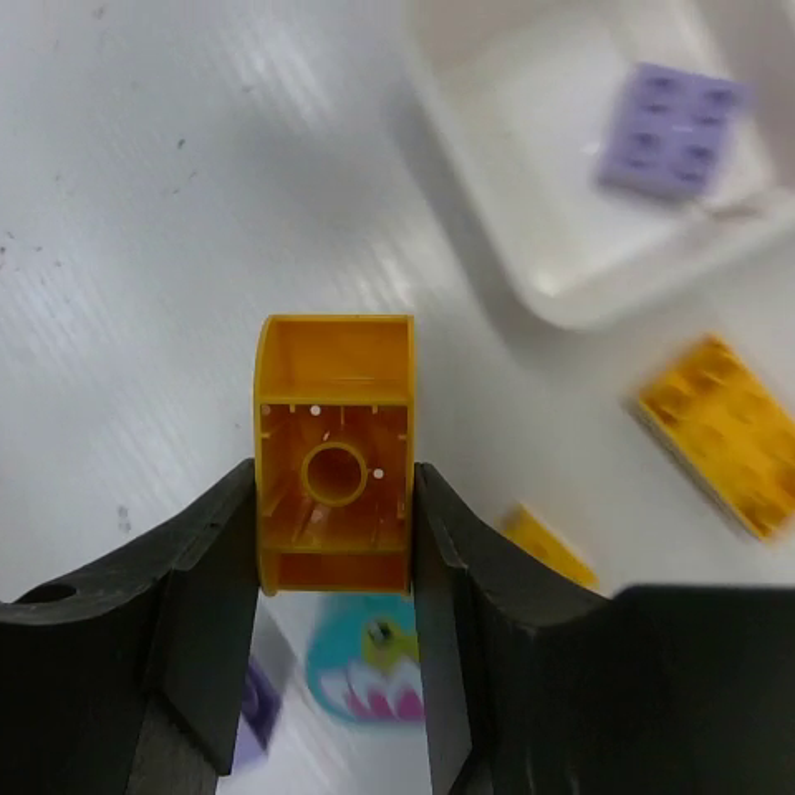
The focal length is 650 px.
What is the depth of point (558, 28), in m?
0.207
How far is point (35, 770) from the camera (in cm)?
5.1
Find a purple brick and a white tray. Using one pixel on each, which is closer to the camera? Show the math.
Purple brick: pixel (669, 133), depth ≈ 18.9 cm
White tray: pixel (519, 78), depth ≈ 20.9 cm
Comparison: 18.9 < 20.9
Closer: purple brick
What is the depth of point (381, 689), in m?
0.199
